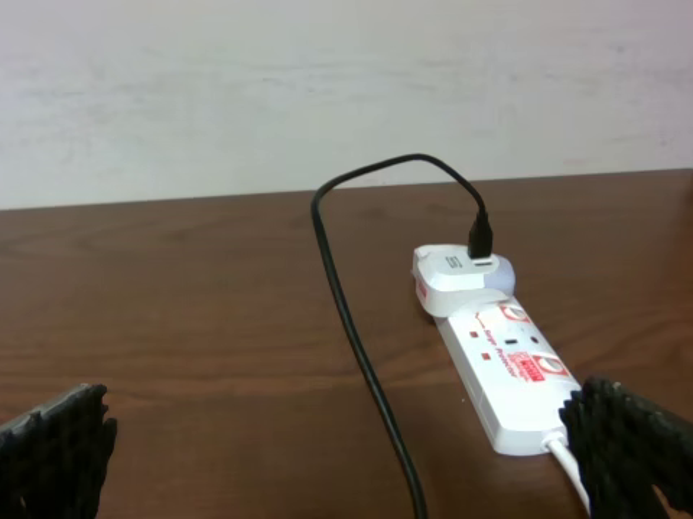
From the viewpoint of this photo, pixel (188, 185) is 59.8 cm away.
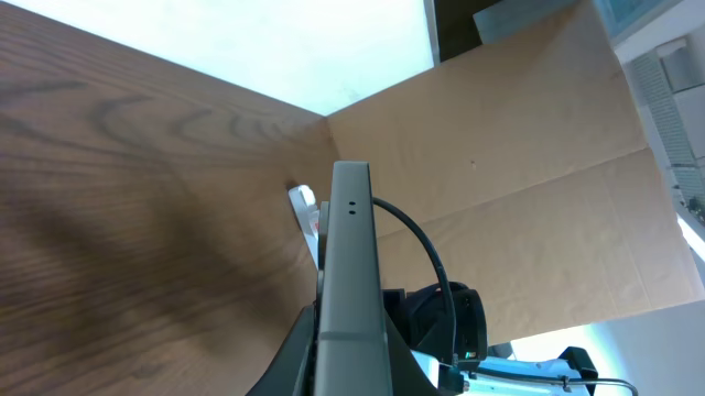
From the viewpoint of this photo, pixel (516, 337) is 101.4 cm away.
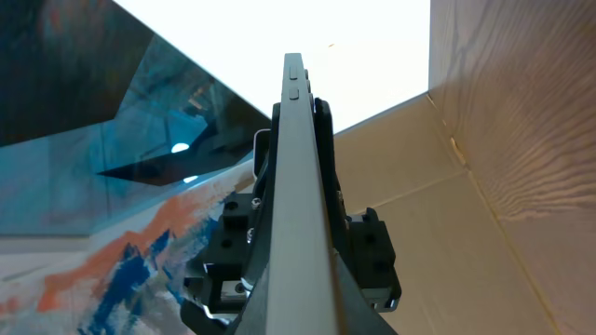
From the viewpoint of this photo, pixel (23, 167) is 62.4 cm away.
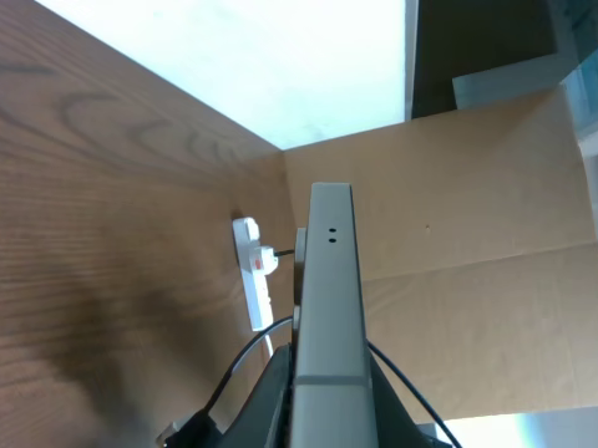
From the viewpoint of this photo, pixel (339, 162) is 114.7 cm away.
